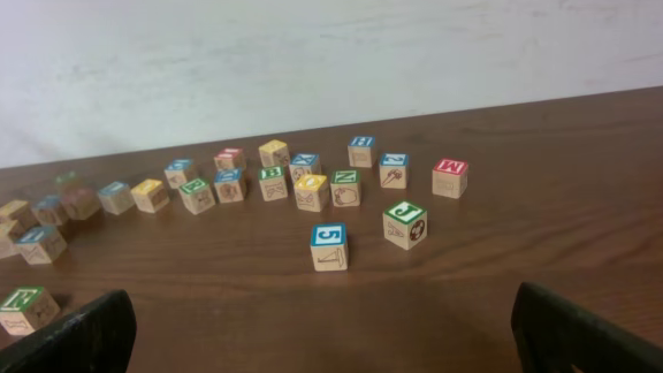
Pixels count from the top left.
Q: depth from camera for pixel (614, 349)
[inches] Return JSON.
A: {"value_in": 2.6}
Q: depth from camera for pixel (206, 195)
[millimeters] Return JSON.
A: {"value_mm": 446}
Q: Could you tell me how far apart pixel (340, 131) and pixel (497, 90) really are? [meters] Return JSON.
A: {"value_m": 0.253}
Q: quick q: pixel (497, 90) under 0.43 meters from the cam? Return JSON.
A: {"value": false}
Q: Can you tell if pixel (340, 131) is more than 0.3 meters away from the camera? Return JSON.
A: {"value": true}
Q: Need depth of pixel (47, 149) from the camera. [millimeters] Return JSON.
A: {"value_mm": 640}
